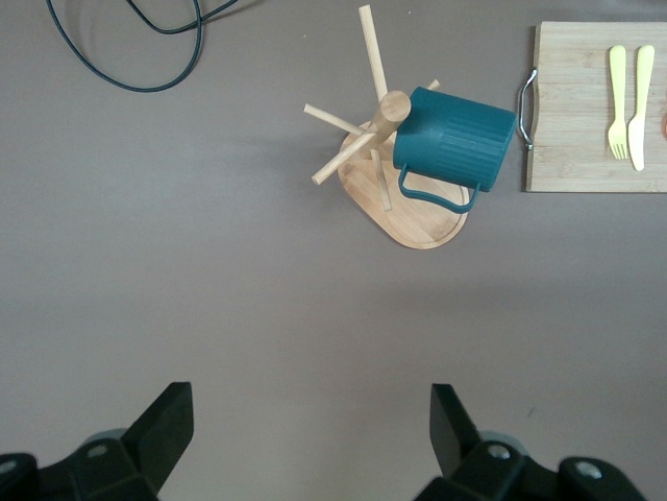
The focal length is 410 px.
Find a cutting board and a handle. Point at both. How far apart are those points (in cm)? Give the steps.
Cutting board: pixel (570, 159), depth ~ 59.2 cm
Handle: pixel (411, 193), depth ~ 38.1 cm
Gap in the image plane ~ 28.8 cm
Depth gap = 59.2 - 38.1 = 21.1 cm
Total distance = sqrt(gap in the image plane**2 + depth gap**2) = sqrt(28.8**2 + 21.1**2) = 35.7 cm
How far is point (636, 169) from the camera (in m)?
0.594
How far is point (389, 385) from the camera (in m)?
0.649
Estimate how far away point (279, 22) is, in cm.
57.9
